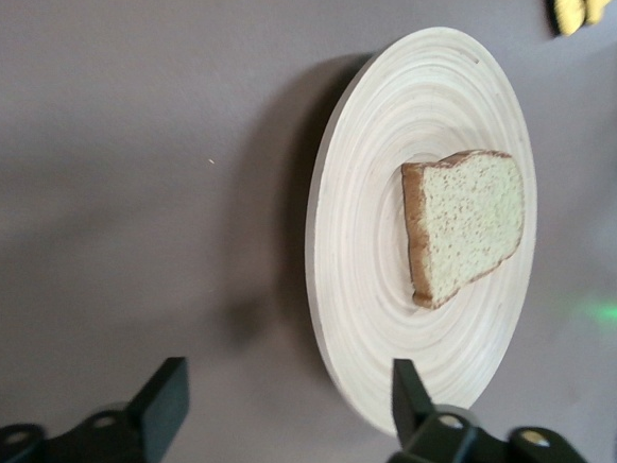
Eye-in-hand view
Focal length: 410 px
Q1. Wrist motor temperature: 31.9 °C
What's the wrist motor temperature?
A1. 31.9 °C

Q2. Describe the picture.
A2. A slice of bread sits on a round, pale plate with a ringed pattern on a grey surface, with black gripper fingers at the bottom edge and a bit of something yellow at the top right.

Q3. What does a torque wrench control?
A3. How tightly a fastener is turned.

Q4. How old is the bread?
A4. Can't tell from the photo.

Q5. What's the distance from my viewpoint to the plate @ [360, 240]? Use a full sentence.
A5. The range from the camera to the plate @ [360, 240] is 28.3 cm.

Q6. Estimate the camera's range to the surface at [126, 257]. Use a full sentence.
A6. From the viewpoint of this photo, the surface at [126, 257] is 19.8 cm away.

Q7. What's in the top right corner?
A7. It's a small yellow object, only partly in view.

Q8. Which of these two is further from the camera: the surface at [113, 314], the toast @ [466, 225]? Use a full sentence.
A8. Comparing how far the surface at [113, 314] and the toast @ [466, 225] are from the camera, the farther is the toast @ [466, 225].

